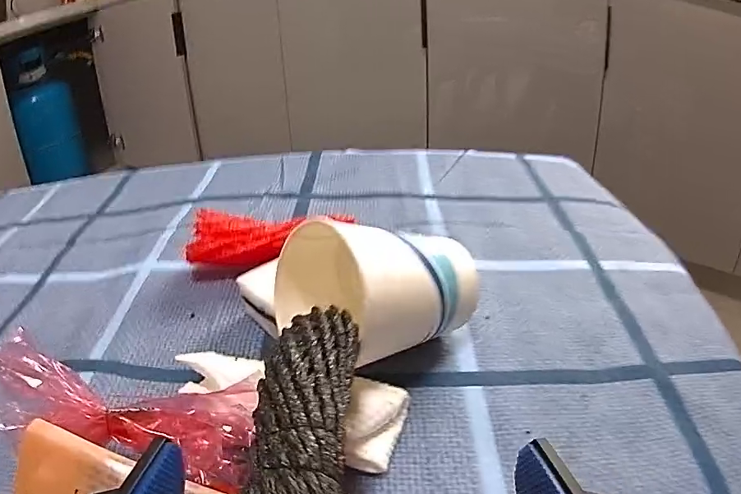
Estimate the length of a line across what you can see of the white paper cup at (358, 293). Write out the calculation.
Physical size ≈ 10.0 cm
Opposite edges: (275, 281), (472, 311)
Apparent size = √((472 − 275)² + (311 − 281)²) = 199 px
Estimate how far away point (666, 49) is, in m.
0.825
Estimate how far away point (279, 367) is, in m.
0.167
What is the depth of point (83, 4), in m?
1.410
